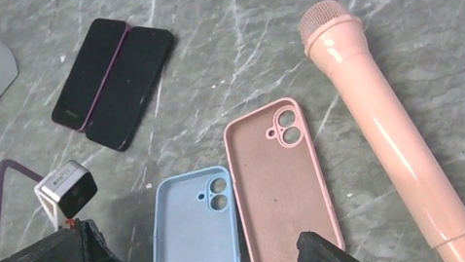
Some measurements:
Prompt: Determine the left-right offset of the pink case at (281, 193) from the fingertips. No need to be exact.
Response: 73 mm to the right.

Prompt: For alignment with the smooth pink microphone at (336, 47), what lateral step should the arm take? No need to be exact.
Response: 109 mm to the right.

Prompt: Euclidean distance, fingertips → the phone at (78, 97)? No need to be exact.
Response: 424 mm.

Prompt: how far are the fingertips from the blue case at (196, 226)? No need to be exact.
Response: 248 mm.

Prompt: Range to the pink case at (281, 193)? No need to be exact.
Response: 361 mm.

